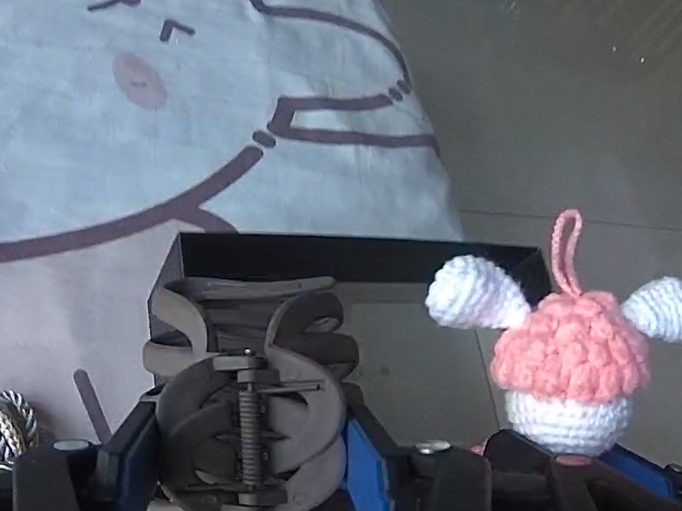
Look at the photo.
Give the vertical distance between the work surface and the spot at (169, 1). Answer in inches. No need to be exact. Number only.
0
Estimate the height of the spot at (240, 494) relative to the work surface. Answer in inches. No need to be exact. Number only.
6
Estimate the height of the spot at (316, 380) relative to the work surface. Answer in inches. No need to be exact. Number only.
6
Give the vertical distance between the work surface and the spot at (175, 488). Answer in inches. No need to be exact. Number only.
6
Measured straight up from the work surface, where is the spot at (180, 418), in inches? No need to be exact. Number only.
6
